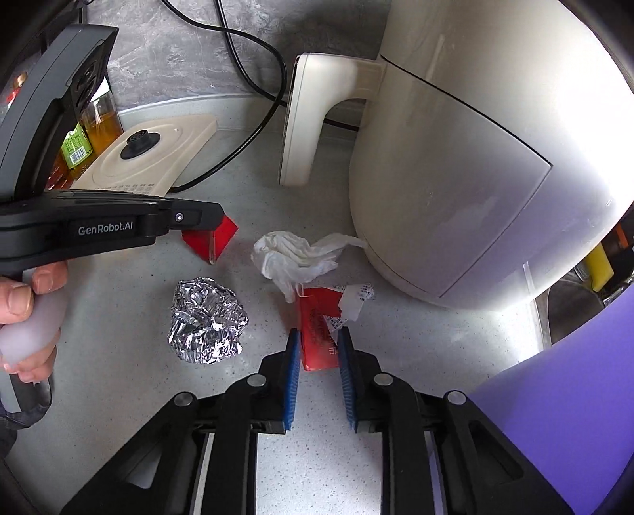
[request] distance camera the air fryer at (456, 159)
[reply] 81 mm
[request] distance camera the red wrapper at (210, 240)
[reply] 162 mm
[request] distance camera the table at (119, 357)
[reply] 123 mm
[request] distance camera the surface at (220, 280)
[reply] 165 mm
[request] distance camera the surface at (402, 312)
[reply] 166 mm
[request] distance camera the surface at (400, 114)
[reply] 97 mm
